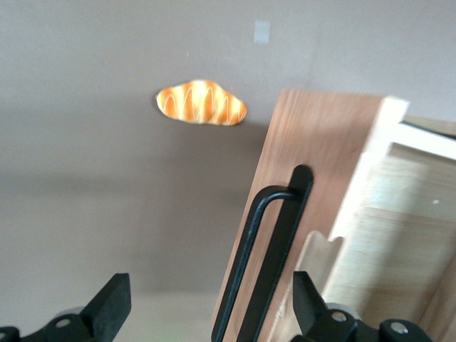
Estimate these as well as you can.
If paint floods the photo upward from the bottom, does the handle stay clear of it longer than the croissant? No.
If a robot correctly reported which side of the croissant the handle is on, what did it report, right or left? Right.
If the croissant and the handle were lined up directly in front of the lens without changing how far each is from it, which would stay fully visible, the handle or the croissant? The handle.
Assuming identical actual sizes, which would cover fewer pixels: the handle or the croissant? The croissant.
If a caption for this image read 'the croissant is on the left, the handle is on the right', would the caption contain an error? No.
